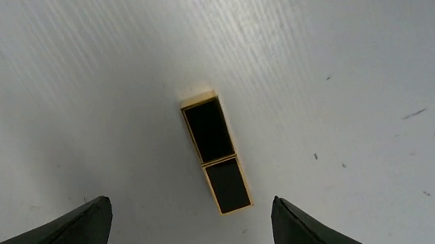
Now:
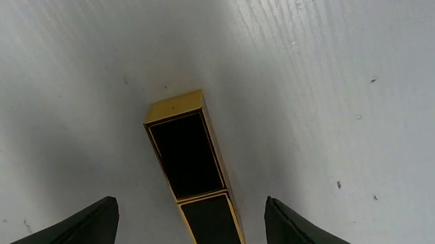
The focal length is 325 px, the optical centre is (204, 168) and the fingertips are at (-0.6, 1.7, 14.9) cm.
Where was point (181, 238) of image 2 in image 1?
[203, 196]
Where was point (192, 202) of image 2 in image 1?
[213, 165]
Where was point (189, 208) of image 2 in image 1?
[211, 170]
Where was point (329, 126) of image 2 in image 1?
[303, 112]
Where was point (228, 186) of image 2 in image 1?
[236, 152]
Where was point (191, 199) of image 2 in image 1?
[213, 163]
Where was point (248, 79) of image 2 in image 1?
[245, 81]
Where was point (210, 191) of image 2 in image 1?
[225, 155]
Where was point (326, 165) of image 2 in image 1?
[305, 141]
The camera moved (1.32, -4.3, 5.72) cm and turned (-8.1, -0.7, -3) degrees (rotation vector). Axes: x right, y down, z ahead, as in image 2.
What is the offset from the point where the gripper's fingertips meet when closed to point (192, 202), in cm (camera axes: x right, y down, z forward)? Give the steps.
Same point in image 1: (213, 165)
Lens distortion: small
Corrected for the turn = (213, 165) rotated by (8.1, 0.7, 3) degrees = (218, 119)
Parallax in y = 119 - 202 = -83 px
Pixels from centre = 119 - 168 = -49 px
Depth = (focal length · move down - pixels from centre · move ahead) / parallax = (325 · (-4.3) - (-49) · 5.72) / (-83) = (-1397.5 - (-280.28)) / (-83) = -1117.22 / (-83) = 13.5 cm
Right of the camera = (x - centre x) · depth / focal length = (192 - 204) · 13.5 / 325 = -0.5 cm
Down from the camera = (y - centre y) · depth / focal length = (202 - 168) · 13.5 / 325 = 1.4 cm
From the fingertips = (right, down, depth) - fingertips = (-0.5, 1.4, 13.5) - (-0.6, 1.7, 14.9) = (0.1, -0.3, -1.4) cm
Would the fingertips close on that exact spot? maybe
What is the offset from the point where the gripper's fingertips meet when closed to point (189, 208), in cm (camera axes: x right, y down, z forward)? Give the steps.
Same point in image 1: (211, 170)
Lens distortion: small
Corrected for the turn = (211, 170) rotated by (8.1, 0.7, 3) degrees = (216, 124)
Parallax in y = 124 - 208 = -84 px
Pixels from centre = 124 - 168 = -44 px
Depth = (focal length · move down - pixels from centre · move ahead) / parallax = (325 · (-4.3) - (-44) · 5.72) / (-84) = (-1397.5 - (-251.68)) / (-84) = -1145.82 / (-84) = 13.6 cm
Right of the camera = (x - centre x) · depth / focal length = (189 - 204) · 13.6 / 325 = -0.6 cm
Down from the camera = (y - centre y) · depth / focal length = (208 - 168) · 13.6 / 325 = 1.7 cm
From the fingertips = (right, down, depth) - fingertips = (-0.6, 1.7, 13.6) - (-0.6, 1.7, 14.9) = (0.0, 0.0, -1.3) cm
Would the fingertips close on that exact spot? yes
